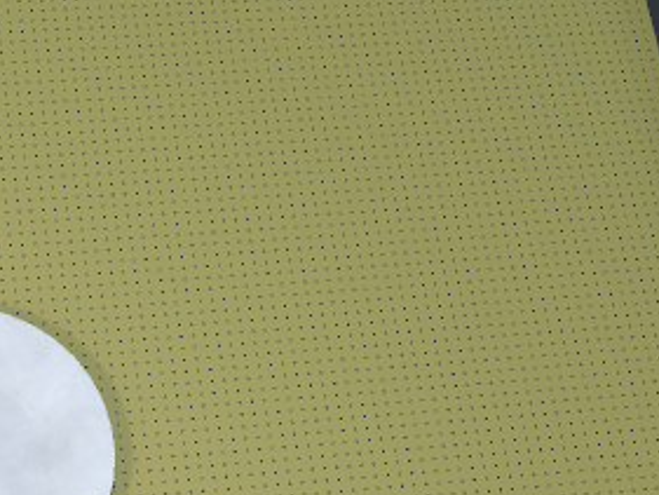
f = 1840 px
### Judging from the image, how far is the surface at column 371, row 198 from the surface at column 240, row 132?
10 cm.

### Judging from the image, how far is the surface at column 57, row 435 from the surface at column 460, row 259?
31 cm.

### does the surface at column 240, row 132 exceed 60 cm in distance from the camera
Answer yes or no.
Yes.

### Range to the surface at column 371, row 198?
128 cm.

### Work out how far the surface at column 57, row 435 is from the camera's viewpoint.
115 cm.

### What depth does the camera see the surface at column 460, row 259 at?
128 cm.

